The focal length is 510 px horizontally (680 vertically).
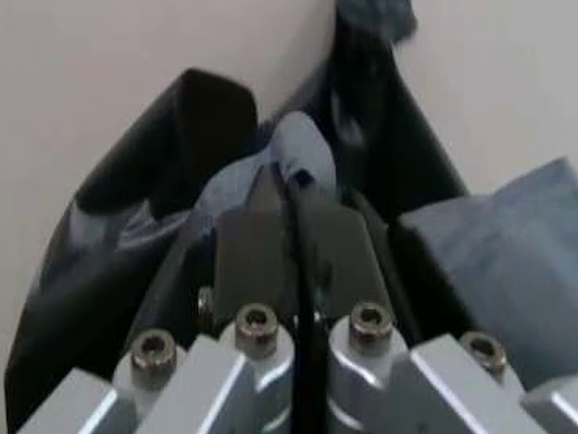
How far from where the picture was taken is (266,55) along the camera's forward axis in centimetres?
42.4

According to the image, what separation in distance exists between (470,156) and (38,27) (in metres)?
0.399

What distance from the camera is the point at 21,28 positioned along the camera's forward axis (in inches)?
13.79

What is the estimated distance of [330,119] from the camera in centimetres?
42.2

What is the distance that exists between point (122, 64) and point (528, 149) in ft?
1.322

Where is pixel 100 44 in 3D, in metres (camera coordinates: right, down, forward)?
(-0.144, -0.099, 0.373)

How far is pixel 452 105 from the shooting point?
0.496 m

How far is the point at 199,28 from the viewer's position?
1.310ft

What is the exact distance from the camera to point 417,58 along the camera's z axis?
0.474 meters

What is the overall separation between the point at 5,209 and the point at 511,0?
471 mm

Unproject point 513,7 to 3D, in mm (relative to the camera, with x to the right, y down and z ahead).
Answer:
(212, -150, 501)

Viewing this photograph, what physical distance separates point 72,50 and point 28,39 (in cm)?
3.1

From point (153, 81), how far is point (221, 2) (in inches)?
2.86

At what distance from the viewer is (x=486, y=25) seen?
0.494m

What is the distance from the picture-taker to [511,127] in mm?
525

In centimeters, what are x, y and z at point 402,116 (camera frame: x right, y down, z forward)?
(9.4, -6.4, 43.6)

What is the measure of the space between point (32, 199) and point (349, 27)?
0.890 ft

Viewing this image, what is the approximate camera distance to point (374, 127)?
0.430m
